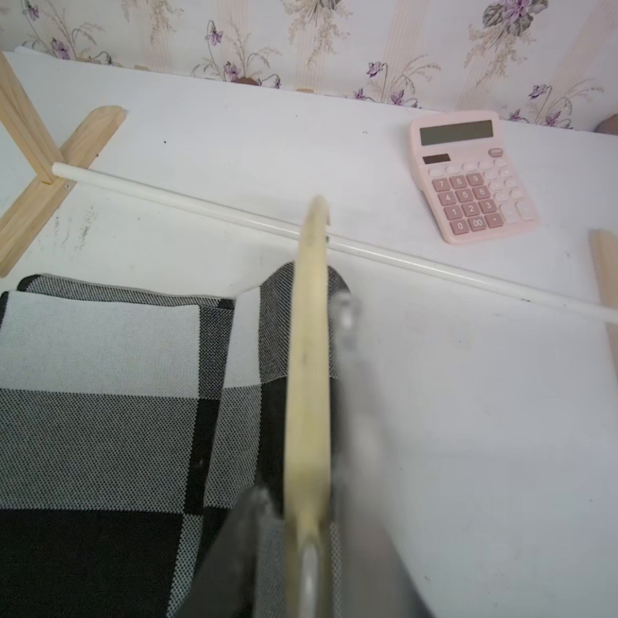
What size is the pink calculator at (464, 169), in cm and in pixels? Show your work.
True span: about 15.1 cm
Opposite edges: (442, 114), (492, 238)
Apparent span = sqrt((492 - 442)^2 + (238 - 114)^2) = 134 px
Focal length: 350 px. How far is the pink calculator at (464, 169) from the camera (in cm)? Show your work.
Distance from the camera = focal length * true span / apparent span = 350 * 15.1 / 134 = 39.4 cm
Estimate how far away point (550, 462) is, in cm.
27.9
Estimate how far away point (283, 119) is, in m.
0.444
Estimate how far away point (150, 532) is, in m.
0.232
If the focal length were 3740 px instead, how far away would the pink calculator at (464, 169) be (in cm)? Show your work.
Distance from the camera = focal length * true span / apparent span = 3740 * 15.1 / 134 = 421.4 cm
